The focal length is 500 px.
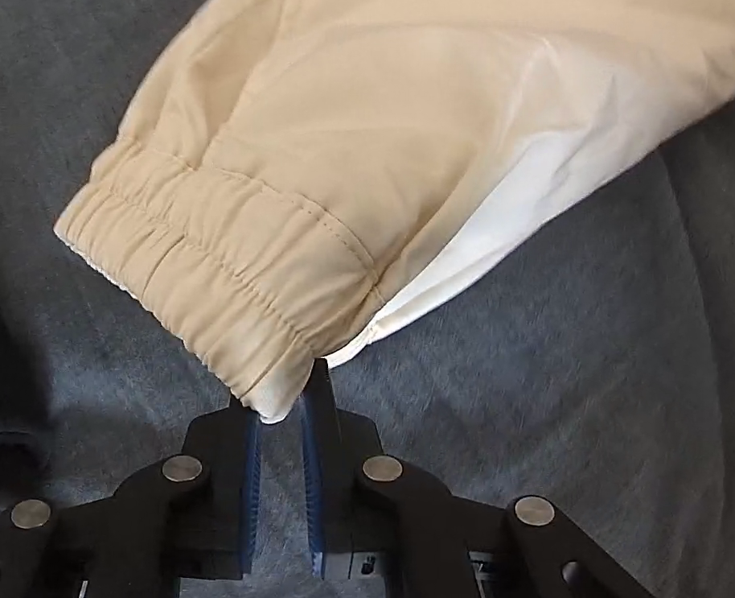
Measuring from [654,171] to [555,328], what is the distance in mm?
76

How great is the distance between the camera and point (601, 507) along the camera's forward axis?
14.2 centimetres

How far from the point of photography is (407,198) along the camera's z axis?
0.395 ft

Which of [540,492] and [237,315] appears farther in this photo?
[540,492]

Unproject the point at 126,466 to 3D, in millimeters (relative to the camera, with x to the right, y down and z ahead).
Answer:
(-82, 62, 153)

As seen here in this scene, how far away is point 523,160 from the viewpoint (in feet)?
0.417

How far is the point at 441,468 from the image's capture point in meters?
0.147

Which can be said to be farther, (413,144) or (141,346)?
(141,346)

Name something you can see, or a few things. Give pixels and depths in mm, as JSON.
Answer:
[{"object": "grey-blue bed cover", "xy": [607, 426], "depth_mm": 147}]

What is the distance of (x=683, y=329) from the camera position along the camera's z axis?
0.151 metres

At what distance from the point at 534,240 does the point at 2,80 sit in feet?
0.880

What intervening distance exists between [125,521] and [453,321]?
0.383ft

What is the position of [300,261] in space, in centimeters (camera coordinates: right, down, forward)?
(-1.5, -0.8, 11.1)

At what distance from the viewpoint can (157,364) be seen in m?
0.160

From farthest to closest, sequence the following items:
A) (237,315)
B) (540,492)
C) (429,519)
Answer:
1. (540,492)
2. (237,315)
3. (429,519)

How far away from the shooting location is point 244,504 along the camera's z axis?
0.074 metres

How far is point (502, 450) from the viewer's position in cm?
14.8
